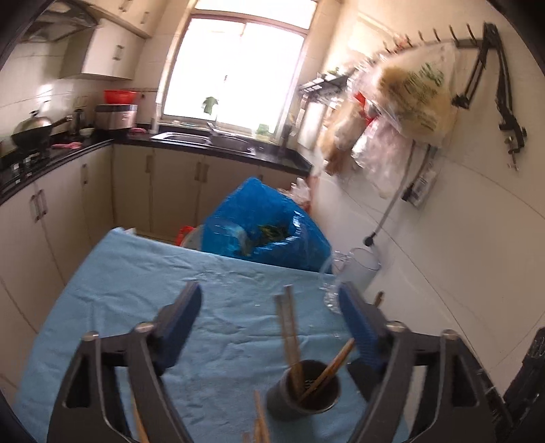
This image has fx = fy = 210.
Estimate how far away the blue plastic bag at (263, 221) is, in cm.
76.2
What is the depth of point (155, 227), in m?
1.475
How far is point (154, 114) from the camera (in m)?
1.324
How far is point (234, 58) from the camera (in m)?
1.400
